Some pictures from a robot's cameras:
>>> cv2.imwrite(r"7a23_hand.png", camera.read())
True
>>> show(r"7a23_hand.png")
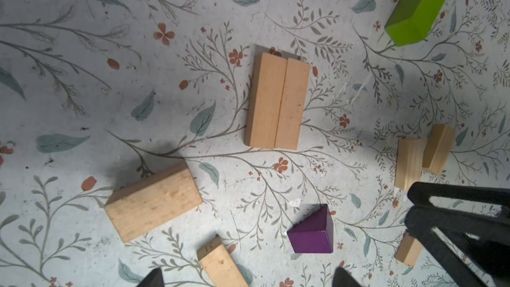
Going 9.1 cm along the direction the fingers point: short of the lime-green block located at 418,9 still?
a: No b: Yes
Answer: b: Yes
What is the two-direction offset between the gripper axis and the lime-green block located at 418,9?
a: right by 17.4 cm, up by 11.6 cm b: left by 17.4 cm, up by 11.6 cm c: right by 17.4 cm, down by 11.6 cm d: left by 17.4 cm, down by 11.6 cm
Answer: a: right by 17.4 cm, up by 11.6 cm
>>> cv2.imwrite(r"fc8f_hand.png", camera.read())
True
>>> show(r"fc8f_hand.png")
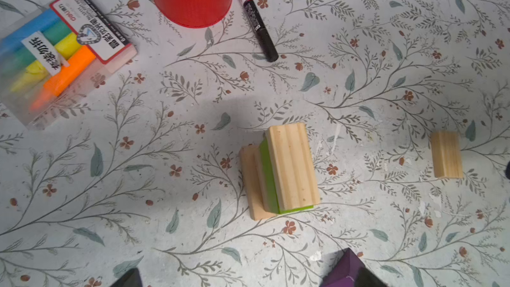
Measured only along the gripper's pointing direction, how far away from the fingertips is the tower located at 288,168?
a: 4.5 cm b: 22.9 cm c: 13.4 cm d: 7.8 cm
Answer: d: 7.8 cm
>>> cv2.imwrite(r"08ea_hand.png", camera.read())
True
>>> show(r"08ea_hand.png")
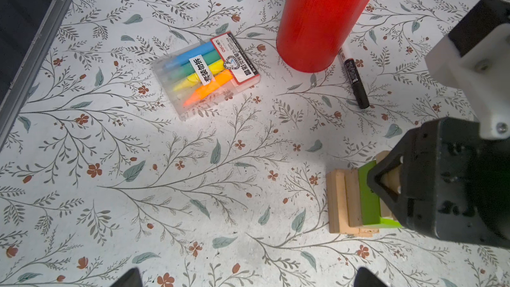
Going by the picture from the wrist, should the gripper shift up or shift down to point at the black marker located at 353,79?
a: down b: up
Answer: b: up
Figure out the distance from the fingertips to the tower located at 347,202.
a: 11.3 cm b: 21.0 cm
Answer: b: 21.0 cm
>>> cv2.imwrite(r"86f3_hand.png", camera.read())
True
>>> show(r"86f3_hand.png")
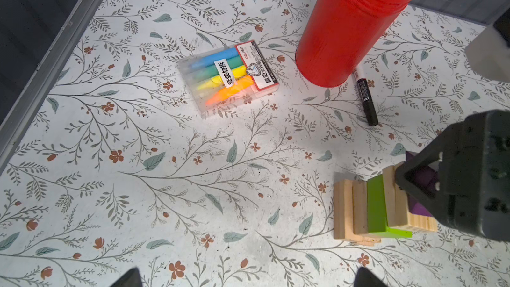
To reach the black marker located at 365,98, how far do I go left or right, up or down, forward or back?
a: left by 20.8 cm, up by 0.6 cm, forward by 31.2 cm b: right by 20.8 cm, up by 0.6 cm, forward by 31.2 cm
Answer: b: right by 20.8 cm, up by 0.6 cm, forward by 31.2 cm
